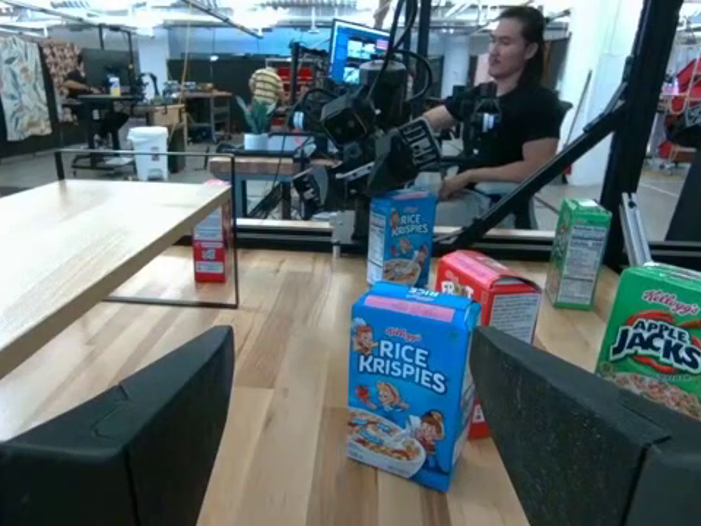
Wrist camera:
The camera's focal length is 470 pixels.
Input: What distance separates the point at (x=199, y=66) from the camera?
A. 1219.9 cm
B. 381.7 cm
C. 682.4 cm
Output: B.
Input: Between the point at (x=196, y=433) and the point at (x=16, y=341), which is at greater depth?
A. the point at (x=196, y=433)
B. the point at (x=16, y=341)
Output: B.
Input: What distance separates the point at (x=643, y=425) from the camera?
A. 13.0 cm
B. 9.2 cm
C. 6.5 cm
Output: C.
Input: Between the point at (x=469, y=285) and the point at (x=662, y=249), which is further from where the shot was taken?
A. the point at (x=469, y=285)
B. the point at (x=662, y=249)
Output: B.
